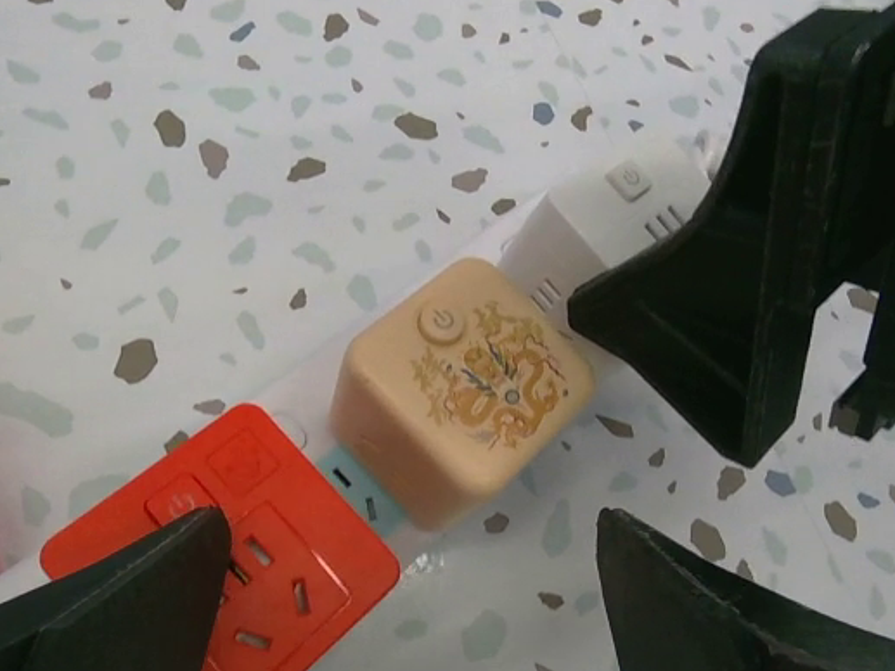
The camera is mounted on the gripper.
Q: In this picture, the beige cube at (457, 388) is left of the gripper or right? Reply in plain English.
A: Easy: right.
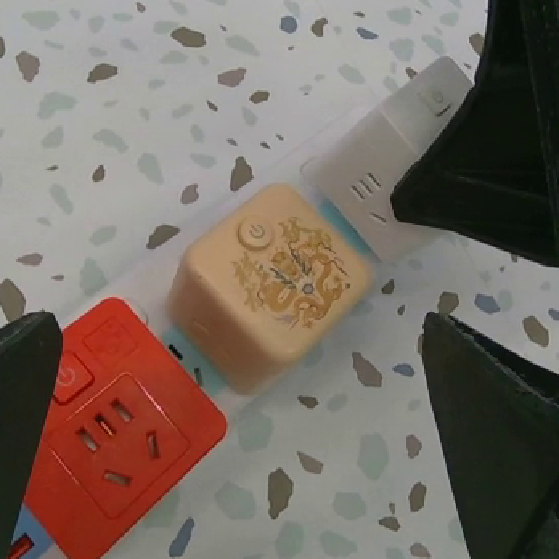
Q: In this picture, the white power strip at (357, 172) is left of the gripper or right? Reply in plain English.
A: Easy: right.
